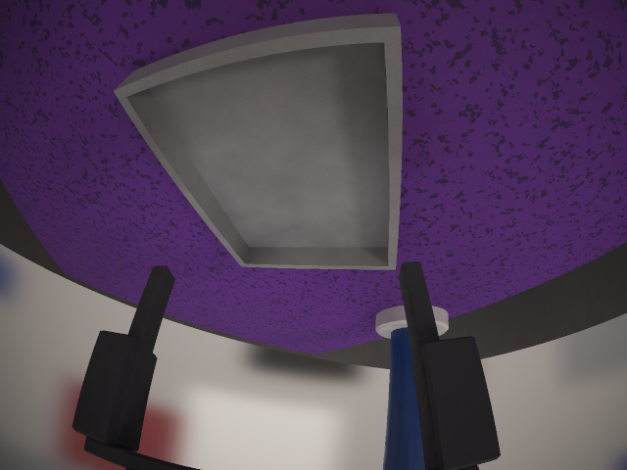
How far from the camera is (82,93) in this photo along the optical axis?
11.9 centimetres

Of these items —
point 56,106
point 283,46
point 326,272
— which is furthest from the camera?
point 326,272

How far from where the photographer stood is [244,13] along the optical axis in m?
0.09

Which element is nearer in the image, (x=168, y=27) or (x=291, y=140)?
(x=168, y=27)

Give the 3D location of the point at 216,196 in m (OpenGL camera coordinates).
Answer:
(-0.062, 0.025, -0.182)

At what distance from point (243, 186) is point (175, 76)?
8.3cm

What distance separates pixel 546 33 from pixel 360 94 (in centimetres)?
8.3

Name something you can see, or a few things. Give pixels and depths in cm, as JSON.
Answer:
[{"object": "tray", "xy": [285, 139], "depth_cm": 13.7}]

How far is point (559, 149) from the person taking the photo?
112mm

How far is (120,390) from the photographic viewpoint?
0.270 feet

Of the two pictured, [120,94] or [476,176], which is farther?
[476,176]

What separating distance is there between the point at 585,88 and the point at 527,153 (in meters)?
0.05

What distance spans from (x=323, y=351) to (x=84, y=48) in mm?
605

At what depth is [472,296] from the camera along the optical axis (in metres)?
0.27

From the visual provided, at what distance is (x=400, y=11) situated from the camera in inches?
3.18

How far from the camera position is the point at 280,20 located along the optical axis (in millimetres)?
90

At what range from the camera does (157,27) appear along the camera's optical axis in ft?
0.30

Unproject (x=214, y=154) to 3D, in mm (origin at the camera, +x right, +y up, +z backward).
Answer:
(-54, 43, -150)
